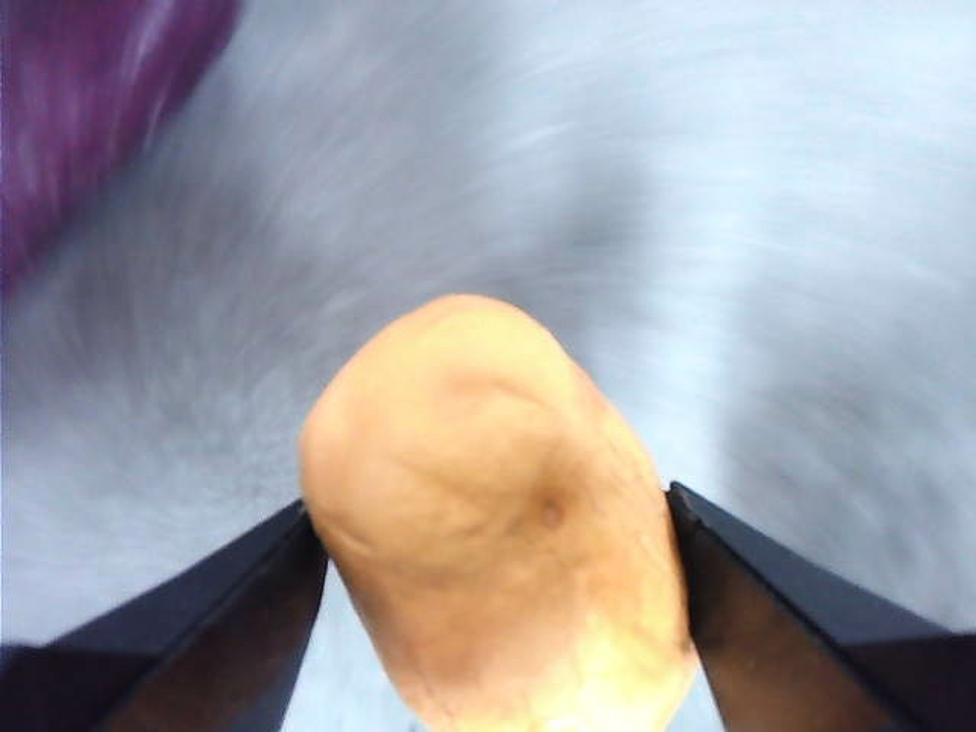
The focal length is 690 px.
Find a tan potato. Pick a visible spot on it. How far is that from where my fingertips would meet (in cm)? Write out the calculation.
Where the fingertips would meet: at (499, 507), depth ≈ 13.3 cm
Tan potato: at (485, 499), depth ≈ 9.7 cm
Ahead = object depth - fingertip depth = 9.7 - 13.3 = -3.6 cm
Right of the fingertips ≈ -0.2 cm
Down from the fingertips ≈ -0.8 cm
Total distance = √(ahead² + right² + down²) = √((-3.6)² + (-0.2)² + (-0.8)²) = 3.7 cm
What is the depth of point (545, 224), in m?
0.202
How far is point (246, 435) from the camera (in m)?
0.176
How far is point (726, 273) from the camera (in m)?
0.224
